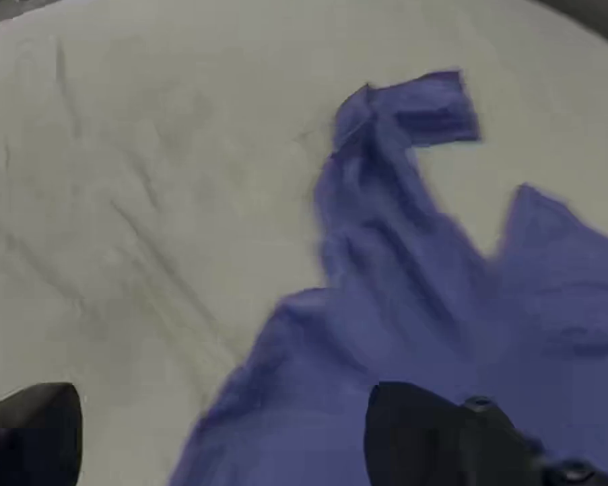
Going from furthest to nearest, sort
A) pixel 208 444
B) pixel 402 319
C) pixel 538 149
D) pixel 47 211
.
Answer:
pixel 538 149 → pixel 47 211 → pixel 402 319 → pixel 208 444

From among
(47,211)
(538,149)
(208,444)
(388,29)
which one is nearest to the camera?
(208,444)

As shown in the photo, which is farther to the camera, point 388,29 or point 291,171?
point 388,29

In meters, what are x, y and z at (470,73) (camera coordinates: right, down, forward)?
(0.228, -0.212, 0.448)

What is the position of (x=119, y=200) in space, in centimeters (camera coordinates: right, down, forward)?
(-14.9, -3.4, 28.6)

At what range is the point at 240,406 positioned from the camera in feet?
0.634

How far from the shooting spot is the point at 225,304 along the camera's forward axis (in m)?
0.237

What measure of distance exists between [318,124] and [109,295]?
245mm

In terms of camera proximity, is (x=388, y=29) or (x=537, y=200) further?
(x=388, y=29)

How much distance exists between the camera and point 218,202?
0.289m

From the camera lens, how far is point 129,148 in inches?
12.89

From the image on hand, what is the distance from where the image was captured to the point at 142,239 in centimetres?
26.4

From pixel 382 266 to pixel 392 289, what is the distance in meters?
0.017

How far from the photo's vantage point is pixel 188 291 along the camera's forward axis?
0.788 feet

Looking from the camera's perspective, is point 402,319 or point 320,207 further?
point 320,207

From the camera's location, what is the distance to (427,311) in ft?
0.766

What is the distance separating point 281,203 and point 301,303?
3.70 inches

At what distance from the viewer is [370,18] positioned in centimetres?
55.0

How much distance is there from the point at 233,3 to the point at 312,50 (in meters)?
0.254

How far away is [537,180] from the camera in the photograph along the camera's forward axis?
32.7 cm

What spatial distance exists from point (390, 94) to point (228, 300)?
256 mm

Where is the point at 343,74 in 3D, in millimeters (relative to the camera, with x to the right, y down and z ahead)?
(52, -196, 424)

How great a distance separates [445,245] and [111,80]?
42.5 cm
